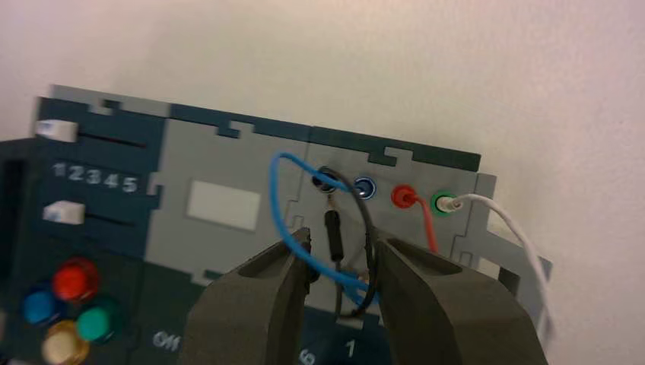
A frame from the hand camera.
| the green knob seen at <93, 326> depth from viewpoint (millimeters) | 219 |
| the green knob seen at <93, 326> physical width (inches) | 0.9 |
